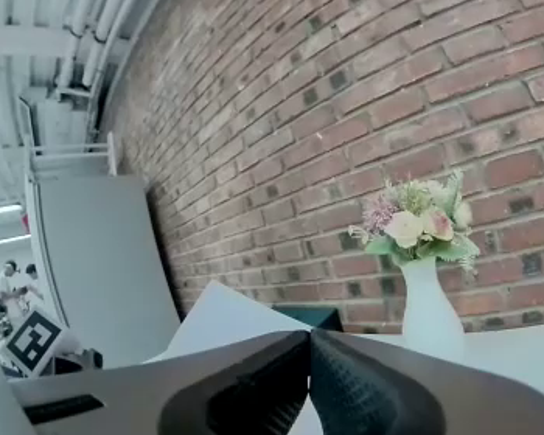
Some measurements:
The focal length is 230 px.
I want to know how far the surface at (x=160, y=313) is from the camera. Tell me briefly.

1085 mm or so.

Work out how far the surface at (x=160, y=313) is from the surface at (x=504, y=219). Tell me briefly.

The distance is about 1326 mm.

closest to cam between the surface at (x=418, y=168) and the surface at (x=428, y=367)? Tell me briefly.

That would be the surface at (x=428, y=367).

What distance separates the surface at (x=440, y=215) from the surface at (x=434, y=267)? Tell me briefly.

Straight line: 94 mm.

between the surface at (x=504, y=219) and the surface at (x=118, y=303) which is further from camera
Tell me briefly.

The surface at (x=118, y=303), I'd say.

